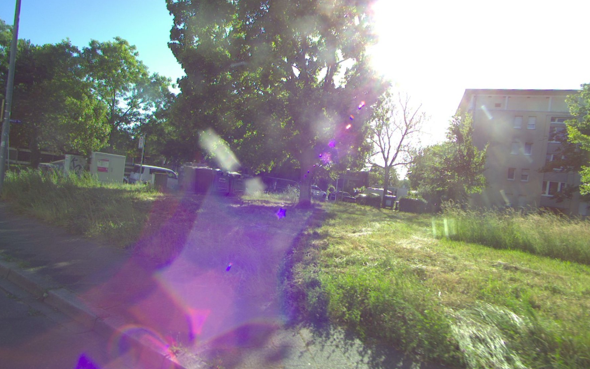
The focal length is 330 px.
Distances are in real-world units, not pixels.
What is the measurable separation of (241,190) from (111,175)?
26.6 feet

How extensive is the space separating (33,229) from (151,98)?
2429cm

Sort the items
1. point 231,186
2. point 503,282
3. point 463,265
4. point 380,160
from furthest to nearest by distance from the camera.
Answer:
point 380,160 > point 231,186 > point 463,265 > point 503,282

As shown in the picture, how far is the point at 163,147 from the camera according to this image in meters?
31.6

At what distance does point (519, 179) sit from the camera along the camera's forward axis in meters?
34.7

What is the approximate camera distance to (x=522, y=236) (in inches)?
381

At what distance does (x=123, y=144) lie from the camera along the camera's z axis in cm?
3113

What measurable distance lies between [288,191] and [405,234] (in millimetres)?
15724

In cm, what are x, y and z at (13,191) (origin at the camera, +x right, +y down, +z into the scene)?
(-756, 17, 876)

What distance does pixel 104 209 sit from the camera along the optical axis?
7.71m

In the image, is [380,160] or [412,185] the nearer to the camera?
[380,160]

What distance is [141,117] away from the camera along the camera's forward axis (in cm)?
2826

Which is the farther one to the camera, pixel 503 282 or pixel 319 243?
pixel 319 243

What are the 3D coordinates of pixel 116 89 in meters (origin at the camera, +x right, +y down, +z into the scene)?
(-14.75, -7.57, 27.31)

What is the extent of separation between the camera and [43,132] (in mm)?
26484

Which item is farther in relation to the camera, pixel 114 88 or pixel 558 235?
pixel 114 88

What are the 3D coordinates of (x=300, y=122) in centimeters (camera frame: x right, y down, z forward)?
(17, -192, 1071)

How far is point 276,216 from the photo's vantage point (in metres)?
11.6

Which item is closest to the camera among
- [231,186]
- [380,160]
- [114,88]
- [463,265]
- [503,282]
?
[503,282]

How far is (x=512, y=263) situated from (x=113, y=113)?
29.1 metres

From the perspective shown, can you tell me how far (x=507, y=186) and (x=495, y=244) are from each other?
3030cm

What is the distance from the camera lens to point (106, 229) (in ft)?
20.6

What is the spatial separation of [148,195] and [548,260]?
13.2 meters
